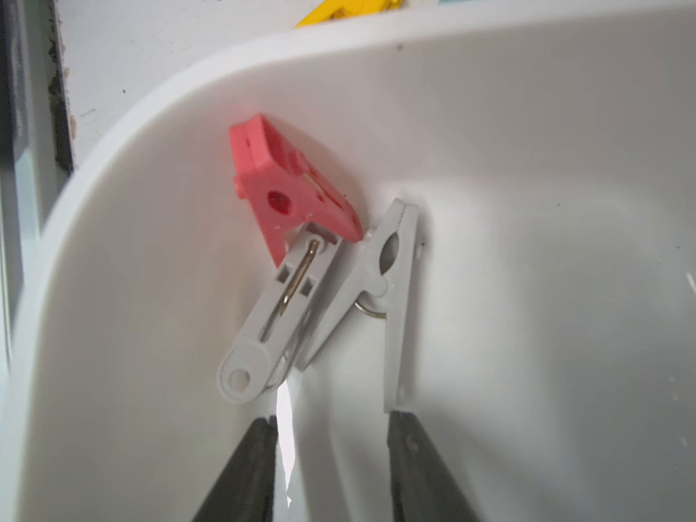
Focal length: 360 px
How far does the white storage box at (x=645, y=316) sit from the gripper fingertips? 9.1cm
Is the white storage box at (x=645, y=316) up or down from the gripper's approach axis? up
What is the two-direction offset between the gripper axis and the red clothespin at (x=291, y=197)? left by 0.7cm, up by 5.3cm
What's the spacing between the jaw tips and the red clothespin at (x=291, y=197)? 5.6cm
